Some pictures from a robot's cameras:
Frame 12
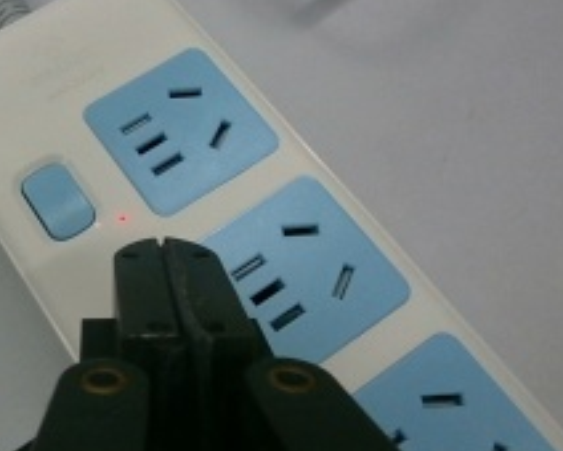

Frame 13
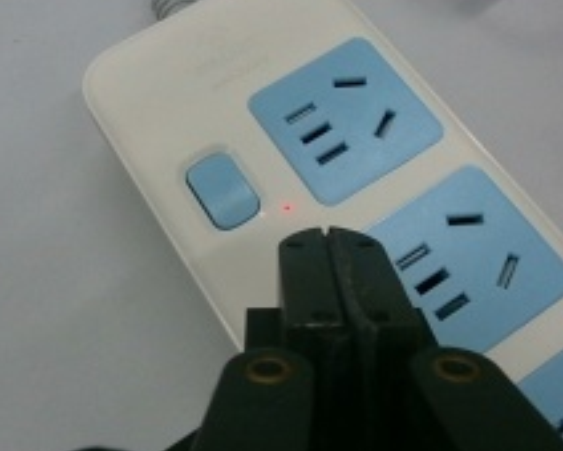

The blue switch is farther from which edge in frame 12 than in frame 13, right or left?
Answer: right
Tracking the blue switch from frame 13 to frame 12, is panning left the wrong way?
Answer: no
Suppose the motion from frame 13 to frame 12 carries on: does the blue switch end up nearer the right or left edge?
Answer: left
